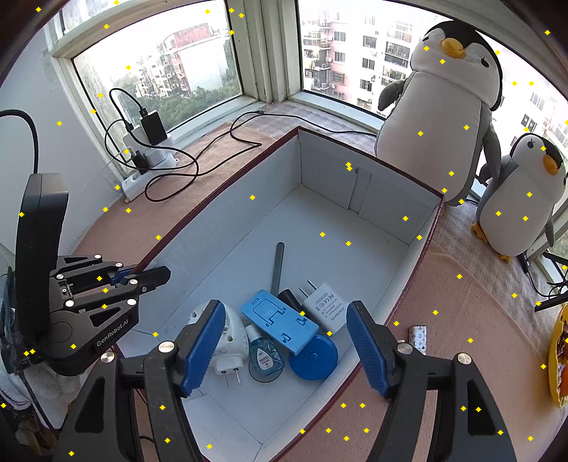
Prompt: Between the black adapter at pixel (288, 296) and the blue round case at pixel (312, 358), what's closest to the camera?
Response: the blue round case

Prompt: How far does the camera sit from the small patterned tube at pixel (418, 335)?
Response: about 7.8 inches

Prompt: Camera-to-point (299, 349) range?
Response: about 7.6 inches

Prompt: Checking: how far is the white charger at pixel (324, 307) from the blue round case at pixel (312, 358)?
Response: about 2.1 inches

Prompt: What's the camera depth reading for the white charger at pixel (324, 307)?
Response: about 8.3 inches

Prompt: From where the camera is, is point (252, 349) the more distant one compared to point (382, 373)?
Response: yes

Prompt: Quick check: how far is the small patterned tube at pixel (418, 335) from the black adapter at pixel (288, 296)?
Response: about 6.1 inches

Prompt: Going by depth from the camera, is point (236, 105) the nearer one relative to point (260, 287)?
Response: no

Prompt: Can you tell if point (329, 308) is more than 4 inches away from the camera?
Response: yes

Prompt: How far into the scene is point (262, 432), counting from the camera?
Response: about 6.7 inches

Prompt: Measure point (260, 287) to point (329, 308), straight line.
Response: about 3.3 inches

